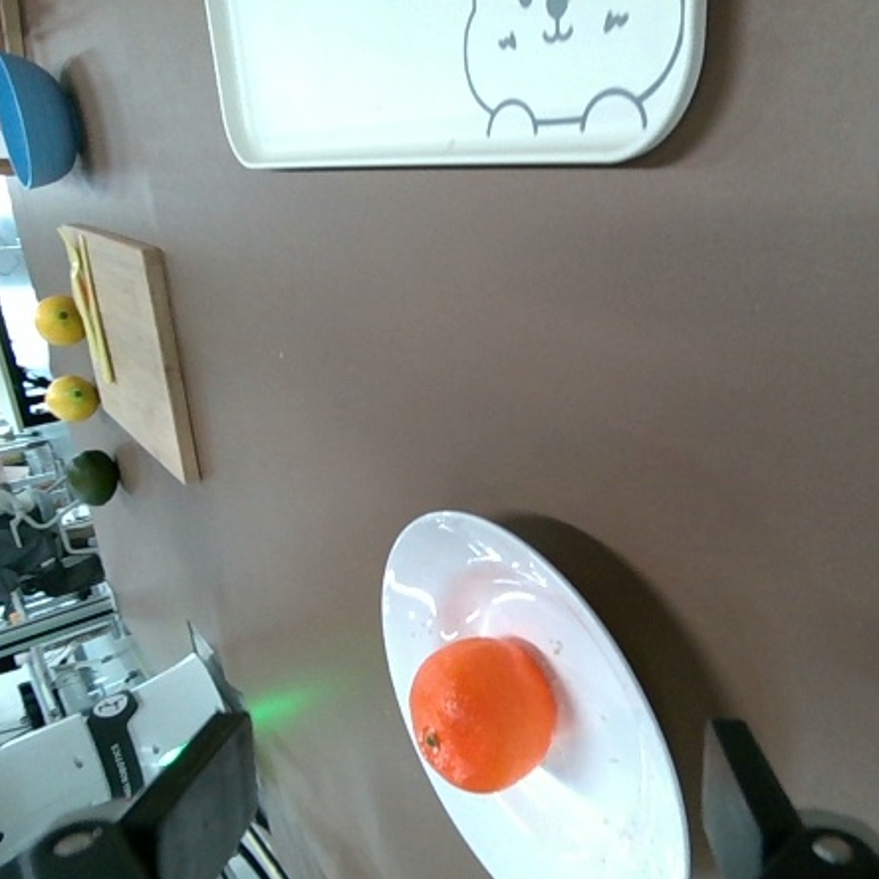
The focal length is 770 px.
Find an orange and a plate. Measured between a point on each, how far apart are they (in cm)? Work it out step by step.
Orange: pixel (481, 699), depth ≈ 35.7 cm
Plate: pixel (586, 844), depth ≈ 38.5 cm
Gap across the image ≈ 9.7 cm
Depth gap = 38.5 - 35.7 = 2.8 cm
Total distance = √(gap across the image² + depth gap²) = √(9.7² + 2.8²) = 10.1 cm
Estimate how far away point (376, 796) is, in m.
0.63
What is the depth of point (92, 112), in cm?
75.3
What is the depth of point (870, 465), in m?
0.23
